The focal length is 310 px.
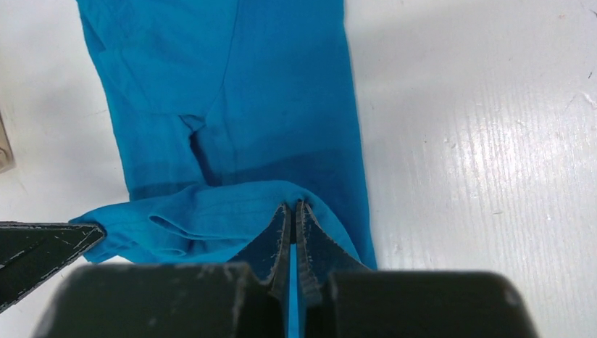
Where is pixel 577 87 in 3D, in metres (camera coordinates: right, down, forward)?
(0.145, -0.042, 0.161)

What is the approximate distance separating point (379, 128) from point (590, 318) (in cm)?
15.9

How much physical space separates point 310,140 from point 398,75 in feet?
0.229

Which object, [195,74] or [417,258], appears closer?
[417,258]

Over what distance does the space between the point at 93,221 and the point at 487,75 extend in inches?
11.40

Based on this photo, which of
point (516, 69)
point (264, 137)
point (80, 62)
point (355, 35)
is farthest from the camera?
point (80, 62)

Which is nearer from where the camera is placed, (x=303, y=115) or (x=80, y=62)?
(x=303, y=115)

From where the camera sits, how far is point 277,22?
0.212 meters

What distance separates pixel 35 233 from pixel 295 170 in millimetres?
187

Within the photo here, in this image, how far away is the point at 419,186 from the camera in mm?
198

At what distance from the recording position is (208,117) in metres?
0.243

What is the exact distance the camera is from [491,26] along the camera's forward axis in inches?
6.73

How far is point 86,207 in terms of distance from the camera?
330 millimetres

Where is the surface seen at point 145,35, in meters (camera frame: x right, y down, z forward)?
(-0.119, -0.104, 0.240)

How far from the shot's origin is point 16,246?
207mm

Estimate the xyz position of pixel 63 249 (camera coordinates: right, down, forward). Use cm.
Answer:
(-17.0, 5.8, 22.1)

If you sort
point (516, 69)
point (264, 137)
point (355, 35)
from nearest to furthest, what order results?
point (516, 69)
point (355, 35)
point (264, 137)

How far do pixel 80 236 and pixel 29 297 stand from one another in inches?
11.25

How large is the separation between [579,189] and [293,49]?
0.610 ft

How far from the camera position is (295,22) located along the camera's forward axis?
20.8cm

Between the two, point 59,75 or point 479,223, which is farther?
point 59,75

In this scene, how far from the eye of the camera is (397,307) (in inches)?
1.19

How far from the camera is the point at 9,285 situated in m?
0.200
